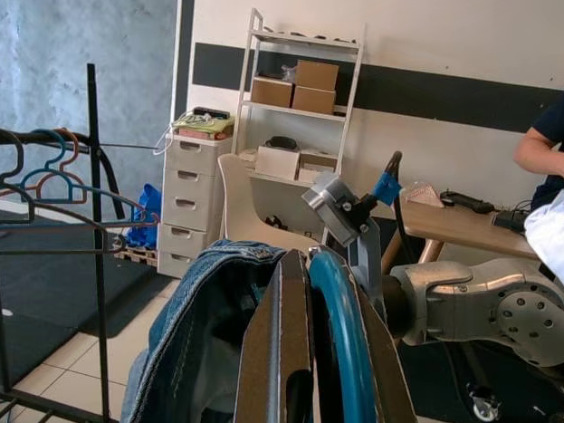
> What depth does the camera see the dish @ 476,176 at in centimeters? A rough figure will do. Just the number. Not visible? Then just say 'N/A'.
N/A
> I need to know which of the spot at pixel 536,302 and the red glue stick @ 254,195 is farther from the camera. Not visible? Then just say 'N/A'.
N/A
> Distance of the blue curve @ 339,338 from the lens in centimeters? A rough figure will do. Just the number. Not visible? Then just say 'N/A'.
7
